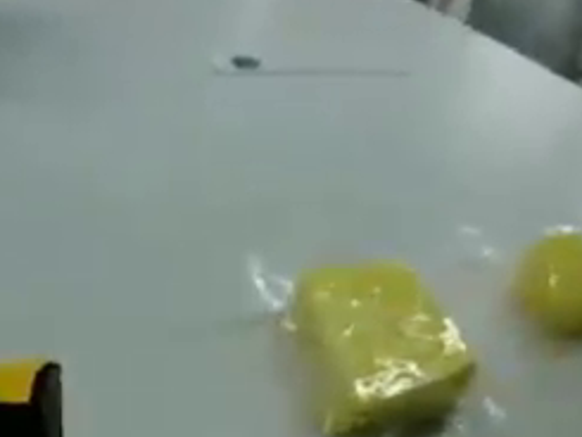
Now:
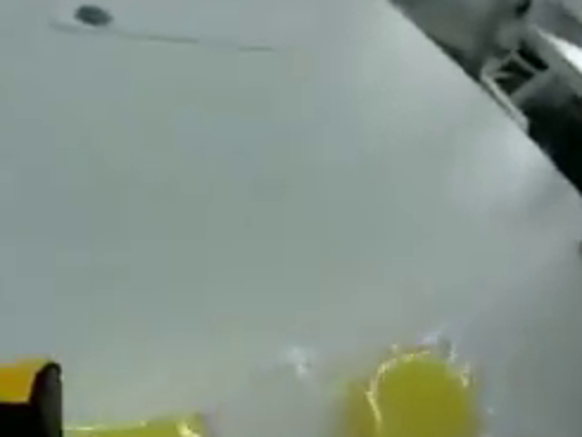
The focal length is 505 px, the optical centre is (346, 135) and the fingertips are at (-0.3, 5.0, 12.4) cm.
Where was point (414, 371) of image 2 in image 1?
[565, 239]
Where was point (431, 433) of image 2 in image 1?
out of view
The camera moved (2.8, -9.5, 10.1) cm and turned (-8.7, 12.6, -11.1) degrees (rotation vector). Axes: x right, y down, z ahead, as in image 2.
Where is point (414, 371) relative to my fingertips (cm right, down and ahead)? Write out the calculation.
Match in image 1: (565, 239)
Lens distortion: noticeable, but triangulation still works here
With the camera's turn undone = (565, 239) rotated by (8.7, -12.6, 11.1) degrees = (425, 184)
Shift in y = 184 - 371 = -187 px
Pixels from centre = 184 - 135 = 49 px
Depth = (focal length * move down - pixels from centre * move ahead) / shift = (505 * (-9.5) - 49 * 10.1) / (-187) = (-4797.5 - 494.9) / (-187) = -5292.4 / (-187) = 28.3 cm
Right of the camera ≈ 4.1 cm
Down from the camera ≈ 14.4 cm
From the fingertips = (right, down, depth) - fingertips = (4.1, 14.4, 28.3) - (-0.3, 5.0, 12.4) = (4.4, 9.4, 15.9) cm
Between the fingers? no
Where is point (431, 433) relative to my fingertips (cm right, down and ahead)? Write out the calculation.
Match in image 1: out of view, so can't triangulate
Depth by eye ≈ 24.8 cm
Right of the camera ≈ 4.8 cm
Down from the camera ≈ 16.9 cm
From the fingertips = (right, down, depth) - fingertips = (4.8, 16.9, 24.8) - (-0.3, 5.0, 12.4) = (5.1, 11.9, 12.4) cm
Between the fingers? no
